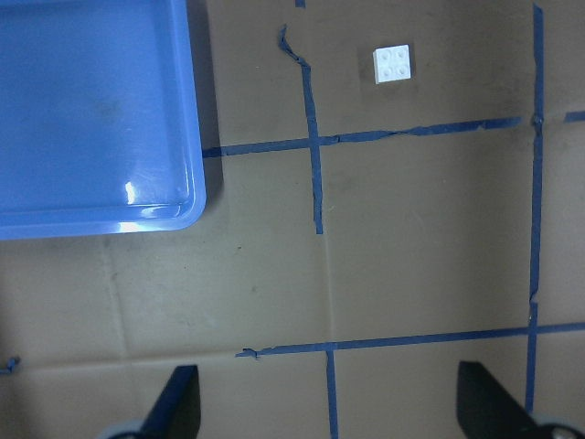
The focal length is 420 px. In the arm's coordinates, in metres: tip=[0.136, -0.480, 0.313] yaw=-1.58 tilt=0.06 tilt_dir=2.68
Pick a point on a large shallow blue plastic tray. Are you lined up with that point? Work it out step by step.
Large shallow blue plastic tray: at (101, 144)
Spot straight below the gripper: (313, 229)
Gap right in the image ≈ -0.229 m
Gap up in the image ≈ 0.098 m
Image right, in the arm's axes = (cos(yaw), sin(yaw)) = (cos(-1.58), sin(-1.58)) = (-0.009, -1.000)
Image up, in the arm's axes = (-sin(yaw), cos(yaw)) = (1.000, -0.009)
Move = gap right * image right + gap up * image up = -0.229 * (-0.009, -1.000) + 0.098 * (1.000, -0.009) = (0.100, 0.228) m
New position = tip + move = (0.136, -0.480) + (0.100, 0.228) = (0.236, -0.252) m
Length of the move = sqrt(0.100^2 + 0.228^2) = 0.249 m
Lined up (within 0.02 m)? 0.249 >= 0.02, so no
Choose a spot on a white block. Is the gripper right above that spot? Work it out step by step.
White block: at (390, 59)
Spot straight below the gripper: (313, 229)
Gap right in the image ≈ 0.077 m
Gap up in the image ≈ 0.176 m
Image right, in the arm's axes = (cos(yaw), sin(yaw)) = (cos(-1.58), sin(-1.58)) = (-0.009, -1.000)
Image up, in the arm's axes = (-sin(yaw), cos(yaw)) = (1.000, -0.009)
Move = gap right * image right + gap up * image up = 0.077 * (-0.009, -1.000) + 0.176 * (1.000, -0.009) = (0.175, -0.079) m
New position = tip + move = (0.136, -0.480) + (0.175, -0.079) = (0.311, -0.559) m
Length of the move = sqrt(0.175^2 + (-0.079)^2) = 0.192 m
Lined up (within 0.02 m)? 0.192 >= 0.02, so no
